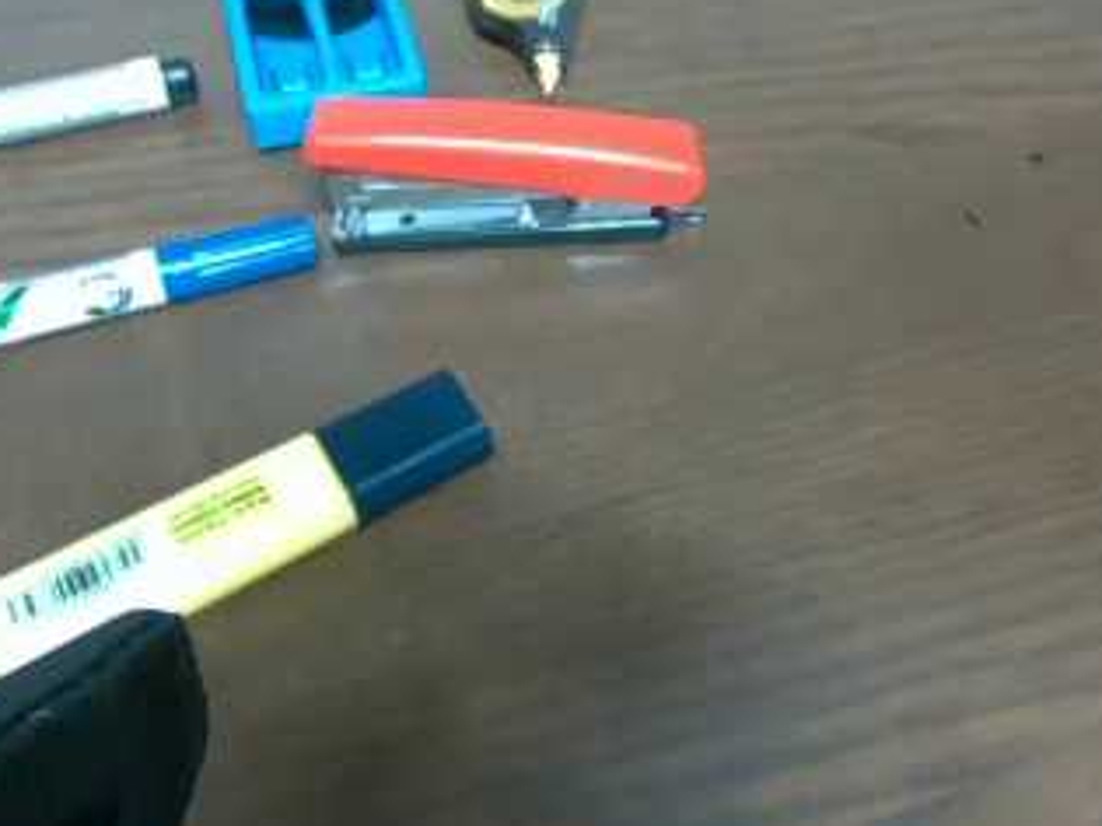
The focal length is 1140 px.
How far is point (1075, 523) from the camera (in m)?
0.263
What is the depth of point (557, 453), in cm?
26.9
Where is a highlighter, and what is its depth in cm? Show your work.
Pixel: (313, 488)
Endpoints: (176, 497), (222, 595)
Size in the image = √((222 − 176)² + (595 − 497)²) = 108 px
True size ≈ 2.3 cm
Distance from the camera = focal length × true size / size in the image = 1140 × 2.3 / 108 = 24.3 cm
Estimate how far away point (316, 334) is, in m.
0.291
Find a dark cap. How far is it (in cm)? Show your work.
Pixel: (407, 442)
Endpoints: (341, 477), (475, 410)
Size in the image = √((475 − 341)² + (477 − 410)²) = 150 px
True size ≈ 3.2 cm
Distance from the camera = focal length × true size / size in the image = 1140 × 3.2 / 150 = 24.3 cm
